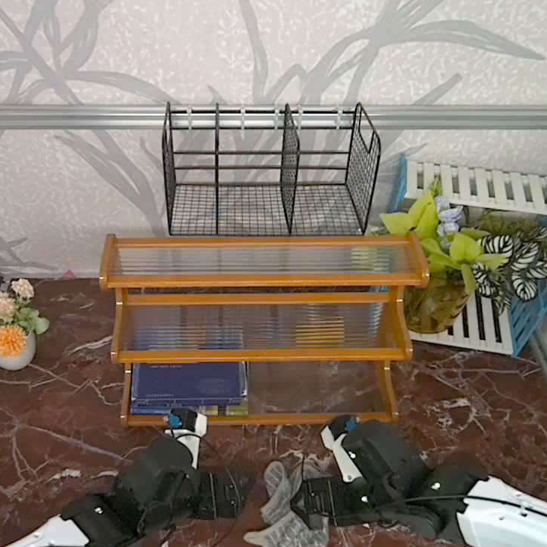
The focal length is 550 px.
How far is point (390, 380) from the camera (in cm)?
101.1
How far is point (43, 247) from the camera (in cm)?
121.2
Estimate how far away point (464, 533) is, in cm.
58.2
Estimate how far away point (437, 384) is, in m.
1.061
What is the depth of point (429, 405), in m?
1.026
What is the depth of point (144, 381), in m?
1.006
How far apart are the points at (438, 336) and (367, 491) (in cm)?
50.2
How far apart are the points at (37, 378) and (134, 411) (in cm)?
22.2
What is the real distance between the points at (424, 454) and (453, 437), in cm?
7.0
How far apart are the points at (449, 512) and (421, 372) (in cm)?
52.8
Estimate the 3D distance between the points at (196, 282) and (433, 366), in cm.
53.9
